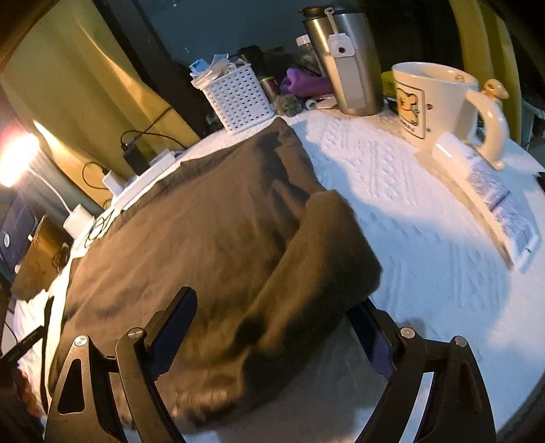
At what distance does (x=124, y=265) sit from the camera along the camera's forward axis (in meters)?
0.234

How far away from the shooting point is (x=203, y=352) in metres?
0.121

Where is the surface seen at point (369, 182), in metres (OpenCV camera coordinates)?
(0.085, -0.043, 0.162)

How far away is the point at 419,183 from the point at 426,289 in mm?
93

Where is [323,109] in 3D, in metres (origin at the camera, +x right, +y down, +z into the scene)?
(0.084, -0.198, 0.288)

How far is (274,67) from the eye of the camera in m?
0.507

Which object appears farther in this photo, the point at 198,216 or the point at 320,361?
the point at 198,216

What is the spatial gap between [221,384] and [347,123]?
0.303 metres

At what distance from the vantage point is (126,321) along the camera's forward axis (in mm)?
169

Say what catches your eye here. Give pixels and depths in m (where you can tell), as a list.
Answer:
- white perforated basket (238, 99): 0.311 m
- steel tumbler (351, 58)
- bear-printed mug (439, 106)

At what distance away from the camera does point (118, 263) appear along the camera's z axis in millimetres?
244

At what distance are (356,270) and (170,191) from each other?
0.955 ft

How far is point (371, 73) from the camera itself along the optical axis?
181 mm

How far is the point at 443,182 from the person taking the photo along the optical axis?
12.9 centimetres

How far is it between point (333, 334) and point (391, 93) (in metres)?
0.348

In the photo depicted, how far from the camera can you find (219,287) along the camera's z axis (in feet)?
0.476

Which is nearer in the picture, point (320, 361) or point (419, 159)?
point (320, 361)

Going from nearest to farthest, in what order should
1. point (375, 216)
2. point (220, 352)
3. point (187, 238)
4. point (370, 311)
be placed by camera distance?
point (370, 311), point (220, 352), point (375, 216), point (187, 238)
